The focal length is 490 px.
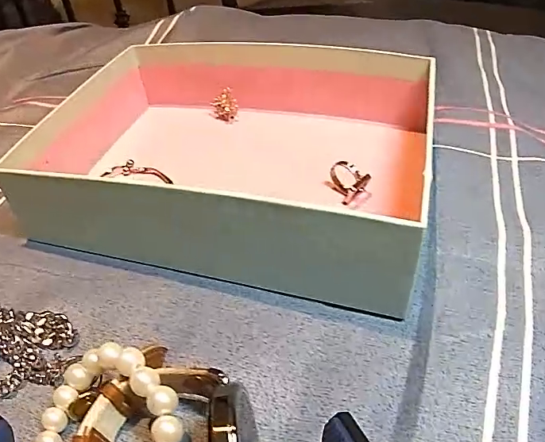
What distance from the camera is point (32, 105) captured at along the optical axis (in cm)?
39.5

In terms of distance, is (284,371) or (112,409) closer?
(112,409)

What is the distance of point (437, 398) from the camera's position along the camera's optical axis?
16.1 cm

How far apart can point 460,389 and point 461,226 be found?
0.298 ft

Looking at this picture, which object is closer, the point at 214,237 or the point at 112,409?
the point at 112,409

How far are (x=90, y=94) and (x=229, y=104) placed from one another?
0.288 feet

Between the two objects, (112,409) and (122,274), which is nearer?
(112,409)

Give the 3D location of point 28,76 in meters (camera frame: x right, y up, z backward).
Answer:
(-0.251, 0.163, -0.460)

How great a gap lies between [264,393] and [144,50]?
0.246 metres

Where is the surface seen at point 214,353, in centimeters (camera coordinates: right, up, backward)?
(-2.2, -5.0, -18.0)

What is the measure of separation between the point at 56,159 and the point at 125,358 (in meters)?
0.153

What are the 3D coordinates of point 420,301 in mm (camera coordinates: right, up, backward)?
(63, -32, -196)

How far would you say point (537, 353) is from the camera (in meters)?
0.171

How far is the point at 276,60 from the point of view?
0.963ft

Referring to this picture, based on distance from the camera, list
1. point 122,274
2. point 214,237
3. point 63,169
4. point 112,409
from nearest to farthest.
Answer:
point 112,409 → point 214,237 → point 122,274 → point 63,169

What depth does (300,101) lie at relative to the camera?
0.308 m

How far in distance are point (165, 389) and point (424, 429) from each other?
0.090 m

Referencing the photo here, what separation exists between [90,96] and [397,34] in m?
0.292

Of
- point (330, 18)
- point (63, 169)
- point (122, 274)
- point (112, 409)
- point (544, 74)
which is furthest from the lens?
point (330, 18)

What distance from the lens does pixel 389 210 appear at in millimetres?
240

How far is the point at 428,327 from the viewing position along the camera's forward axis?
186 mm

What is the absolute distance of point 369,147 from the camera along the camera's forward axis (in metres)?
0.282

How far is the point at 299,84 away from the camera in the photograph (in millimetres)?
300
